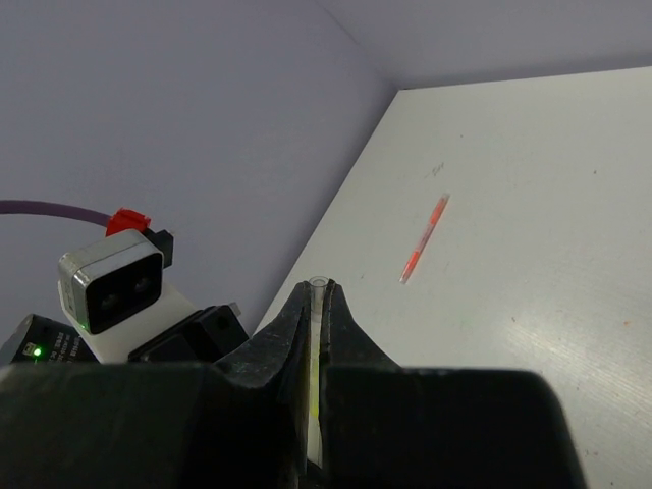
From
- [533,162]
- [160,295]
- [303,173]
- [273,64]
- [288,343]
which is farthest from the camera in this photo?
[303,173]

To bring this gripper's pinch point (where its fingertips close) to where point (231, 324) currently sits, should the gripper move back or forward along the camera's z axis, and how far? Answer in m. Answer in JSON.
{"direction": "forward", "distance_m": 0.078}

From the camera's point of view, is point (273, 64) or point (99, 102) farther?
point (273, 64)

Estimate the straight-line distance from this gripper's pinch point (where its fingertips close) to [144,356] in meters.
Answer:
0.109

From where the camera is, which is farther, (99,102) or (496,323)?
(99,102)

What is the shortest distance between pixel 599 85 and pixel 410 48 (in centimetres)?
34.2

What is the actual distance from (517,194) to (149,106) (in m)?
0.604

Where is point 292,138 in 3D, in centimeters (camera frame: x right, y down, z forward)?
(-8.4, -21.2, 81.7)

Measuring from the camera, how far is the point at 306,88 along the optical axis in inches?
31.66

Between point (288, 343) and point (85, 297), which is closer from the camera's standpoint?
point (288, 343)

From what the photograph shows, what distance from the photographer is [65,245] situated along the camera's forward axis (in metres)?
0.675

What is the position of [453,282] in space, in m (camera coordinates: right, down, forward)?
(0.160, 0.054, 0.535)

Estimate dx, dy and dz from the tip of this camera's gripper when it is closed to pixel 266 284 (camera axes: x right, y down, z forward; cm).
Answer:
(-14.2, 7.4, 72.2)

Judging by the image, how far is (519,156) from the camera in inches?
21.65

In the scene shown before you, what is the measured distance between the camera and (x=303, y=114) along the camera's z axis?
81.6 cm

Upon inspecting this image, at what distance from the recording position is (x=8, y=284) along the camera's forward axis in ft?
2.129

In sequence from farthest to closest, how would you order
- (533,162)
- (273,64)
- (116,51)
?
(273,64)
(116,51)
(533,162)

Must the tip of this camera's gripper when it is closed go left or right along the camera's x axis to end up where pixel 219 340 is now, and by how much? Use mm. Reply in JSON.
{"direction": "left", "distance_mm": 57}

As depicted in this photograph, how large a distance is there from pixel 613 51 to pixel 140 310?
60.0 centimetres

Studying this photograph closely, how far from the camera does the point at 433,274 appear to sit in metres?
0.567

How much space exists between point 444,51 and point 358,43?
0.707 ft

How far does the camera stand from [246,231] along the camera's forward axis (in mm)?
820

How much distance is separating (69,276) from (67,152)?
0.575m

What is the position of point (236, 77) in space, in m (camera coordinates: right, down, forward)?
(-0.180, -0.305, 0.739)

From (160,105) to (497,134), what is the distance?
1.836 ft

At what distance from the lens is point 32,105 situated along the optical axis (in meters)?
0.604

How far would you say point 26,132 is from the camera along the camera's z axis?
609 millimetres
